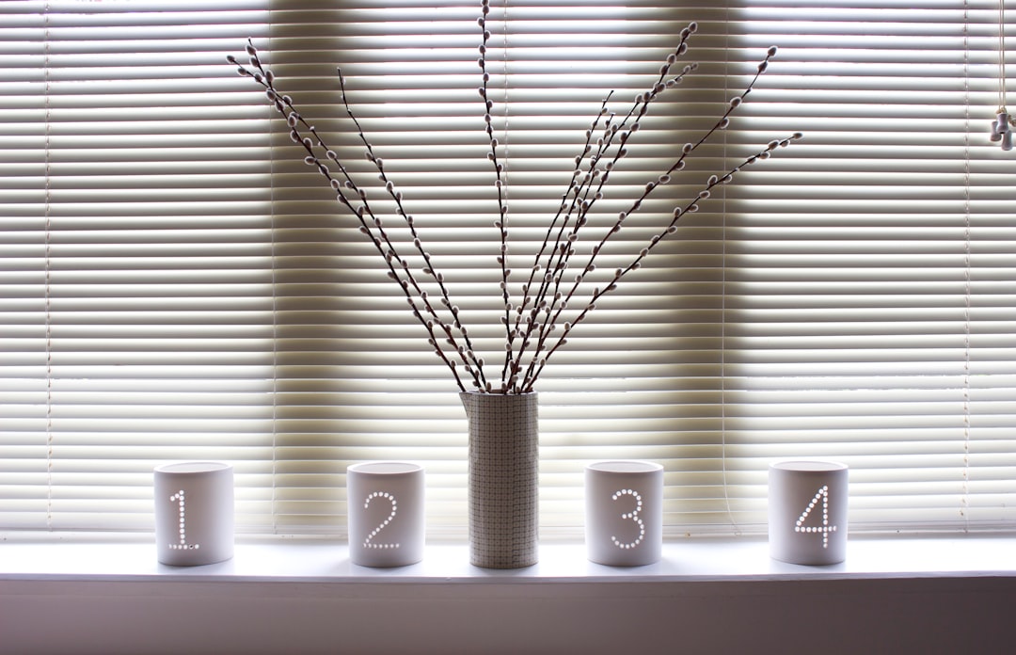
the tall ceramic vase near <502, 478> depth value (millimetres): 898
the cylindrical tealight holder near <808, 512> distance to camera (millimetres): 918
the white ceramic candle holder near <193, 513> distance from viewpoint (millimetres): 915
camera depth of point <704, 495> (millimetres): 999
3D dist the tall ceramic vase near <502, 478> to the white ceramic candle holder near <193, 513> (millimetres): 309
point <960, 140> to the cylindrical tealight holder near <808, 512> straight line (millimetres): 446
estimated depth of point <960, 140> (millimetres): 1012
